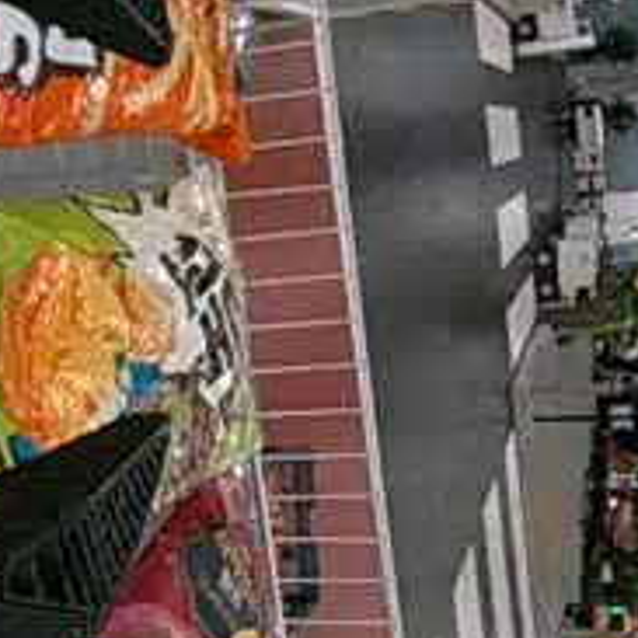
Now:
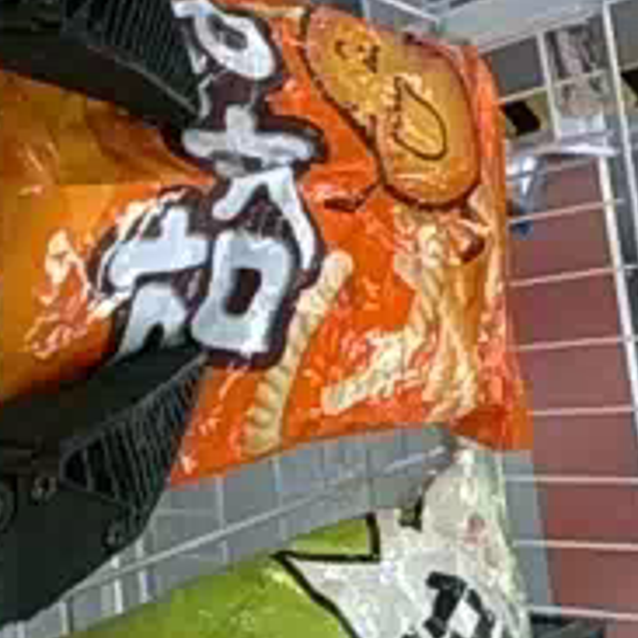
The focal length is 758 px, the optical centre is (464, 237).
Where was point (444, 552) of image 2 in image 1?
[185, 224]
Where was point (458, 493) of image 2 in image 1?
[193, 197]
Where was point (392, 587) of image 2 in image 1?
[151, 232]
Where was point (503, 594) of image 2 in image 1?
[226, 260]
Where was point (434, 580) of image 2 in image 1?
[179, 237]
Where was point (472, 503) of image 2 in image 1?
[203, 203]
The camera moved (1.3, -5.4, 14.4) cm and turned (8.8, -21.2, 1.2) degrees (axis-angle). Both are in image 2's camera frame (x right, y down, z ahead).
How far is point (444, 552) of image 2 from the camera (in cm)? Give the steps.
In image 1: (185, 224)
Lens distortion: small
With the camera's turn undone = (185, 224) rotated by (-8.8, 21.2, -1.2) degrees = (477, 342)
Parallax in y = 342 - 552 = -210 px
Pixels from centre = 342 - 237 = 105 px
Depth = (focal length * move down - pixels from centre * move ahead) / parallax = (758 * (-5.4) - 105 * 14.4) / (-210) = (-4093.2 - 1512) / (-210) = -5605.2 / (-210) = 26.7 cm
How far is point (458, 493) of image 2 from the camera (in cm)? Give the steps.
In image 1: (193, 197)
Lens distortion: small
With the camera's turn undone = (193, 197) rotated by (-8.8, 21.2, -1.2) degrees = (485, 316)
Parallax in y = 316 - 493 = -177 px
Pixels from centre = 316 - 237 = 79 px
Depth = (focal length * move down - pixels from centre * move ahead) / parallax = (758 * (-5.4) - 79 * 14.4) / (-177) = (-4093.2 - 1137.6) / (-177) = -5230.8 / (-177) = 29.6 cm
